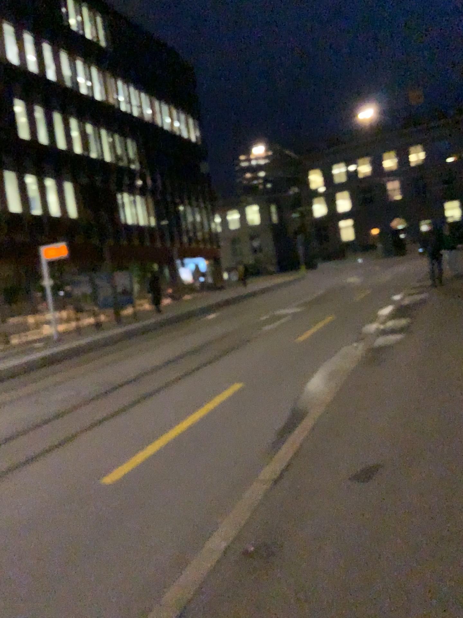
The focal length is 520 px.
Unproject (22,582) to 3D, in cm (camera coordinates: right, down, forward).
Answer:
(-119, 159, 296)

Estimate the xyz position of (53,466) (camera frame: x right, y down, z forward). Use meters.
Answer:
(-1.62, 1.50, 4.77)

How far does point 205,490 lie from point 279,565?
1330mm

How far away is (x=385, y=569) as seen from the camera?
2.40m

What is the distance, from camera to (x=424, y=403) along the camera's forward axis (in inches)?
181

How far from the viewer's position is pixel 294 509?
3.11 metres

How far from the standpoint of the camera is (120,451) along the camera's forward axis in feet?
16.1

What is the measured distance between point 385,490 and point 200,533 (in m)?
1.17

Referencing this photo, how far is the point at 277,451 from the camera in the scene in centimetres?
418

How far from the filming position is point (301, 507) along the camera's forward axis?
10.3 ft

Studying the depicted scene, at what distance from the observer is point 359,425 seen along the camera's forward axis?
14.4 feet

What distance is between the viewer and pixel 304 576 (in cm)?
244

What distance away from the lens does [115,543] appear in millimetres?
3256

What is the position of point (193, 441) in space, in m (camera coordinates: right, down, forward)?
(-0.35, 1.31, 4.90)
